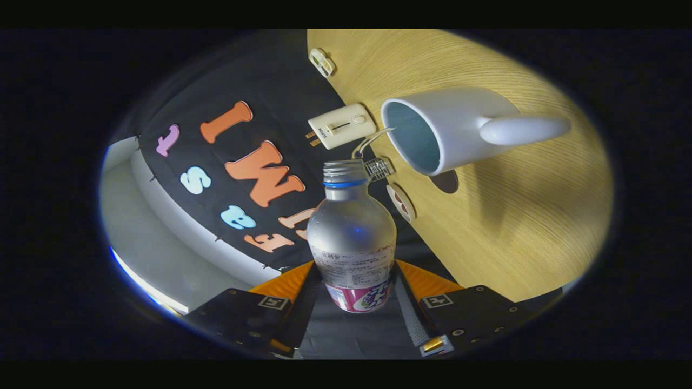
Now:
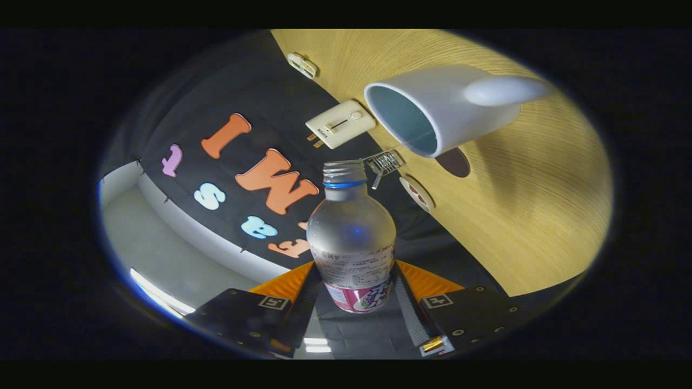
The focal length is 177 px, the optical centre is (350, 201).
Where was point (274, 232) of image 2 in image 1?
[253, 224]
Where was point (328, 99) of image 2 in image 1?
[335, 99]
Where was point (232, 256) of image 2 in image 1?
[206, 244]
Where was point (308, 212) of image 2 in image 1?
[292, 208]
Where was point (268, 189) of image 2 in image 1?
[255, 180]
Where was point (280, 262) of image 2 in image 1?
[254, 255]
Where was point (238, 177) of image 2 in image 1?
[227, 165]
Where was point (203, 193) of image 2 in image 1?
[189, 176]
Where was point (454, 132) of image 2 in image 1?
[457, 155]
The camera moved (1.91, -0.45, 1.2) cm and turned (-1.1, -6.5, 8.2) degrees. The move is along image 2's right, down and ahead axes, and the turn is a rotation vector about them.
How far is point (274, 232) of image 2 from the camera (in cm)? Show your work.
Match in image 1: (253, 224)
Lens distortion: too large to triangulate
Estimated depth ~ 111.4 cm
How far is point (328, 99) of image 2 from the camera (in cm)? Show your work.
Match in image 1: (335, 99)
Lens distortion: too large to triangulate
Estimated depth ~ 64.7 cm
